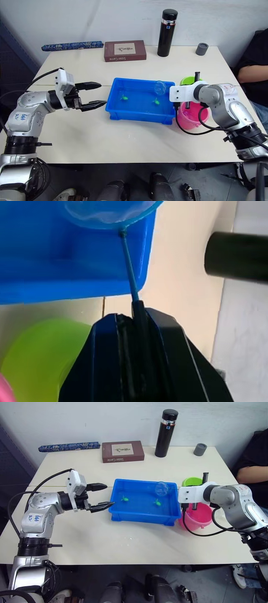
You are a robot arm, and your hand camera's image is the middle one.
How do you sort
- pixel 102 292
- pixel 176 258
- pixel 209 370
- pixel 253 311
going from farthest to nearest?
pixel 253 311, pixel 176 258, pixel 102 292, pixel 209 370

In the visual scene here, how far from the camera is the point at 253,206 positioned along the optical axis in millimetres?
532

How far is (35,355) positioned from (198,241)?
329 millimetres

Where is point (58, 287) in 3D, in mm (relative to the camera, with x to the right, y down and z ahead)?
(-44, -8, 165)

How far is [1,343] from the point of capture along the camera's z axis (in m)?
0.210

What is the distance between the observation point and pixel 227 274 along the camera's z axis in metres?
0.466

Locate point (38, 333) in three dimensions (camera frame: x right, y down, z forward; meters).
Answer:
(-0.073, 0.024, 0.214)

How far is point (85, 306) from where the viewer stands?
27.4 cm

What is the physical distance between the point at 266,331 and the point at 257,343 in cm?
3.2

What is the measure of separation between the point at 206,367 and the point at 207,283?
1.513 ft

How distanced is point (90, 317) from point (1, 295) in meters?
0.156

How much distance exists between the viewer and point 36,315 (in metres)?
0.228

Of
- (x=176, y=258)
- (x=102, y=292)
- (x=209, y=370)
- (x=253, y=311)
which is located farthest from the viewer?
(x=253, y=311)

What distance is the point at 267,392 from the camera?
58.8 cm

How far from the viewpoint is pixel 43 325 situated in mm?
221

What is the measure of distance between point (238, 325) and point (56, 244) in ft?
1.521

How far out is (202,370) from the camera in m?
0.065

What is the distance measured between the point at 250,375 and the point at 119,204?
53.2 centimetres

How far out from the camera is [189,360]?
67mm

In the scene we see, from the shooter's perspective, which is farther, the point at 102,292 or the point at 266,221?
the point at 266,221

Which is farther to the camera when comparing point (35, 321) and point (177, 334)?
point (35, 321)

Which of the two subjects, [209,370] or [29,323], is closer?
[209,370]

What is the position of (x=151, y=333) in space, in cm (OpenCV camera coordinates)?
(0.5, 0.8, 7.5)
